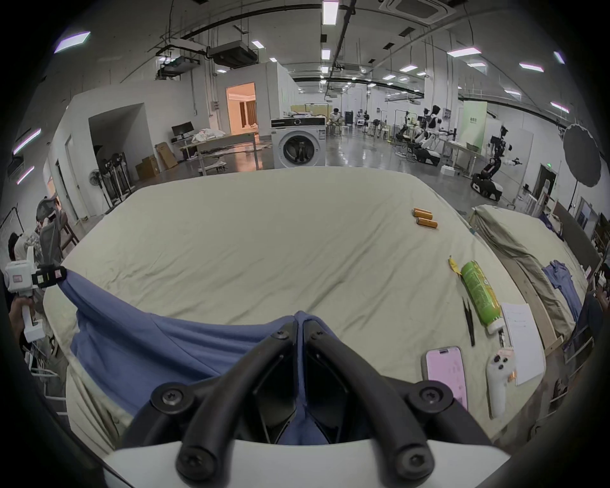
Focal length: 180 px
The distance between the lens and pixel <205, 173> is 2.132 meters.
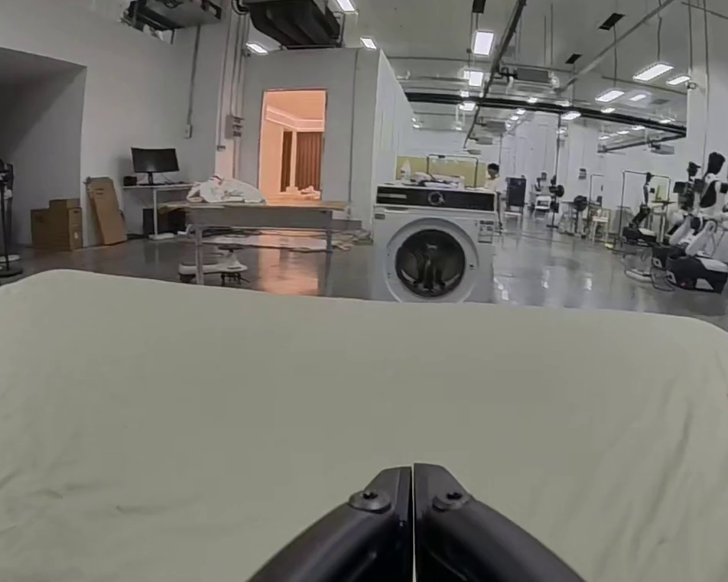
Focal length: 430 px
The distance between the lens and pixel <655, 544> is 0.284 meters.
